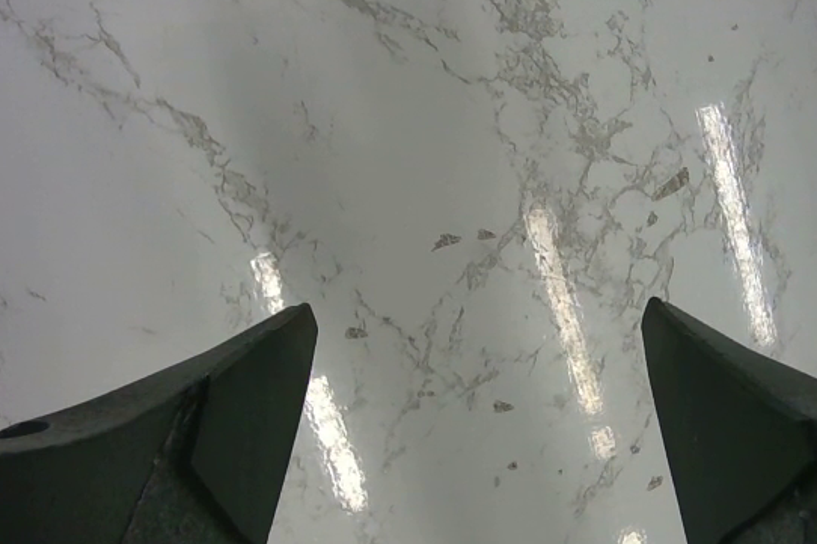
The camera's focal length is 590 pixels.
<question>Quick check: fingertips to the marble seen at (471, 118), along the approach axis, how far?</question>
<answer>15.1 cm</answer>
